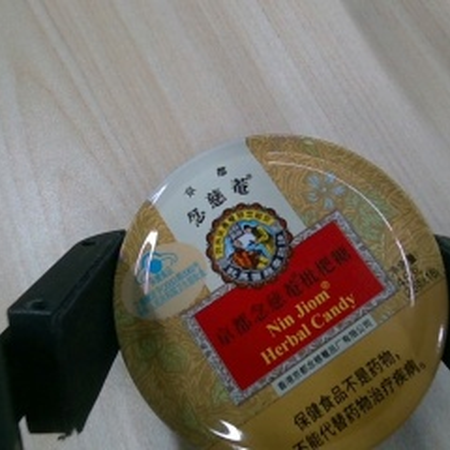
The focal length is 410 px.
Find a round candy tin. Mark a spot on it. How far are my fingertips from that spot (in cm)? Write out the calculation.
Where the fingertips would meet: pixel (264, 248), depth: about 11.2 cm
Round candy tin: pixel (280, 293), depth: about 7.0 cm
Ahead = object depth - fingertip depth = 7.0 - 11.2 = -4.2 cm
Right of the fingertips: about 0.0 cm
Down from the fingertips: about 0.5 cm
Distance = sqrt(ahead^2 + right^2 + down^2) = sqrt((-4.2)^2 + 0.0^2 + 0.5^2) = 4.2 cm
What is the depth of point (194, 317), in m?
0.070
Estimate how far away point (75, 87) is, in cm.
12.3
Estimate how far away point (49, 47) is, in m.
0.126
